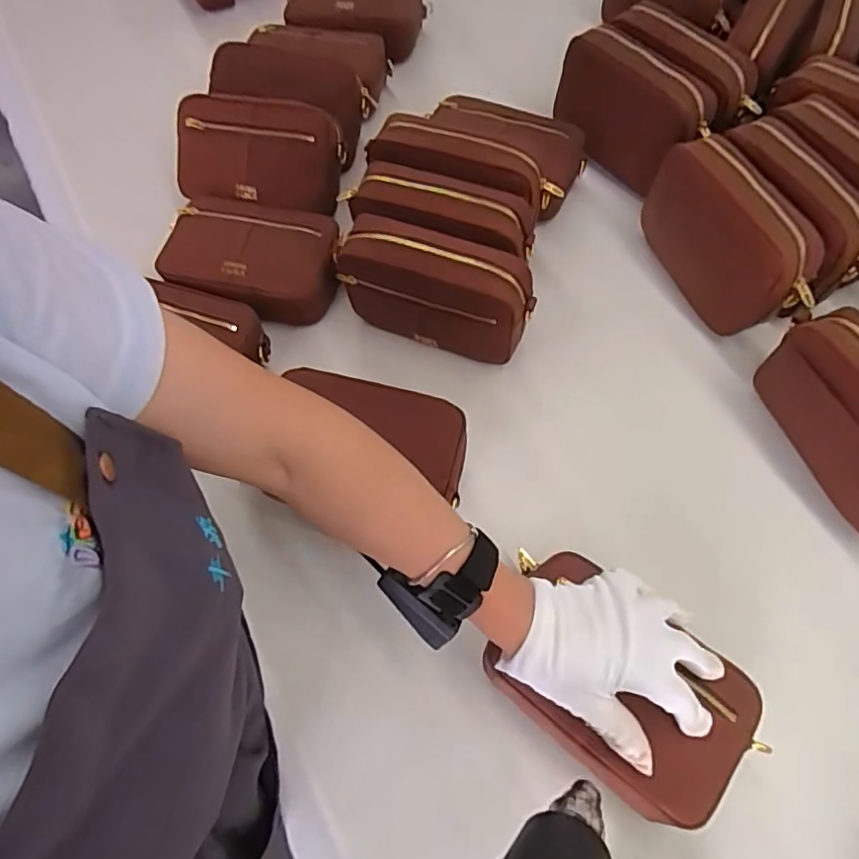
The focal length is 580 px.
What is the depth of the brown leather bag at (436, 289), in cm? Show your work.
Edge pixels: (336, 255), (529, 319)
Real span ≈ 21.1 cm
Span in the image = √((529 - 336)² + (319 - 255)²) = 203 px
Depth = focal length × real span / span in the image = 580 × 21.1 / 203 = 60.3 cm
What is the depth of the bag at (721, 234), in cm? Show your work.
Edge pixels: (674, 146), (789, 307)
Real span ≈ 20.8 cm
Span in the image = √((789 - 674)² + (307 - 146)²) = 198 px
Depth = focal length × real span / span in the image = 580 × 20.8 / 198 = 60.9 cm
